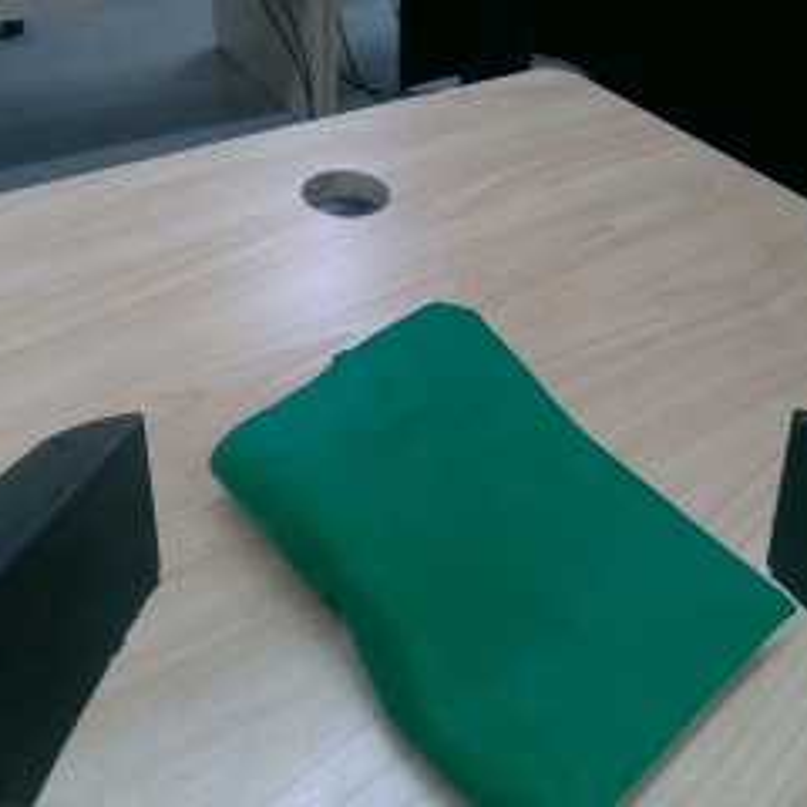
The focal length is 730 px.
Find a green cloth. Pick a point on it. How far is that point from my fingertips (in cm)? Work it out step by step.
Where the fingertips would meet: pixel (449, 452), depth ≈ 11.4 cm
Green cloth: pixel (556, 617), depth ≈ 21.8 cm
Forward = object depth − fingertip depth = 21.8 − 11.4 = 10.4 cm
Right of the fingertips ≈ 4.1 cm
Down from the fingertips ≈ 5.6 cm
Straight-line distance = √(forward² + right² + down²) = √(10.4² + 4.1² + 5.6²) = 12.5 cm
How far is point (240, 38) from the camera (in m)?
1.789
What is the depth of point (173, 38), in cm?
192.7
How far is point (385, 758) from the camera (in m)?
0.206
